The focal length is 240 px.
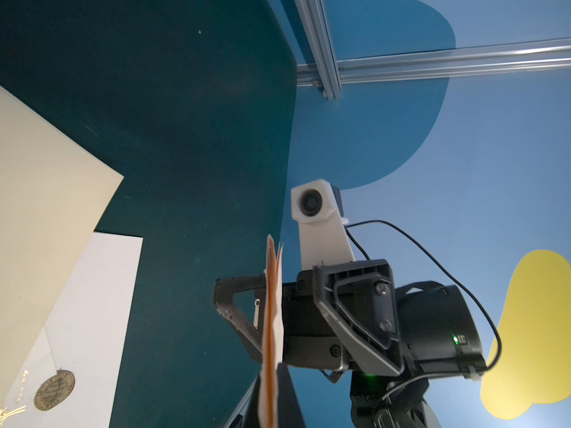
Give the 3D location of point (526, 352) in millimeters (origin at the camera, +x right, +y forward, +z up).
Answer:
(475, 481, -256)

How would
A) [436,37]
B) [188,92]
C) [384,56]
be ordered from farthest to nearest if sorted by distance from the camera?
[384,56]
[436,37]
[188,92]

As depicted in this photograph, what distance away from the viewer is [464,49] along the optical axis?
19.04 inches

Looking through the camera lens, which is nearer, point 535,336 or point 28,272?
point 28,272

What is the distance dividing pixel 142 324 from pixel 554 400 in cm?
74.2

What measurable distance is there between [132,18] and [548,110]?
0.663m

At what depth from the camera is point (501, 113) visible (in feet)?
1.637

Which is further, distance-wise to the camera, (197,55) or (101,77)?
(197,55)

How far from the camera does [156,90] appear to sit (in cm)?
22.1

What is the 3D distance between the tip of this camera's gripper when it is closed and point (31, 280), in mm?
168

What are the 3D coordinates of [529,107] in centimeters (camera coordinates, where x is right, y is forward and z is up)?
(45.1, 48.7, 18.3)

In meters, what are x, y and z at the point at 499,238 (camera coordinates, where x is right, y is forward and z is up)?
(0.422, 0.497, -0.046)

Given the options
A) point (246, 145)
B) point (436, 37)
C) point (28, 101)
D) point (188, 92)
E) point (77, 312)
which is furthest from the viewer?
point (436, 37)

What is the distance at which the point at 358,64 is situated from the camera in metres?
0.548

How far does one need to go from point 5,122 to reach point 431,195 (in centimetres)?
61.9

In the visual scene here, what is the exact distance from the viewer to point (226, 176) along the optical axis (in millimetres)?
345

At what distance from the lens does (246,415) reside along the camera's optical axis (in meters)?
0.064

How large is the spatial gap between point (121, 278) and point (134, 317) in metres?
0.044

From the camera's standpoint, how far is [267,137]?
1.512 ft

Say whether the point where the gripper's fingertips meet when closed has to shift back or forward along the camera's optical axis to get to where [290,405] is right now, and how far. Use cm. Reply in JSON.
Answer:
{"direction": "back", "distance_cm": 2.4}

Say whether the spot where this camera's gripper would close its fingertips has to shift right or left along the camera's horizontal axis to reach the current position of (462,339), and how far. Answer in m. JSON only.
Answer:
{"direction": "right", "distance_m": 0.141}

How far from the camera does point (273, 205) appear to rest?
0.535 m

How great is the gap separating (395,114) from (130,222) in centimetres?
55.5

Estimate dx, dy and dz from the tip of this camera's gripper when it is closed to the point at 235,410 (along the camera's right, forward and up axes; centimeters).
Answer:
(-10.2, 38.2, -33.2)

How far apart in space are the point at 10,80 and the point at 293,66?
1.639 feet

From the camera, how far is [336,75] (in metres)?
0.547
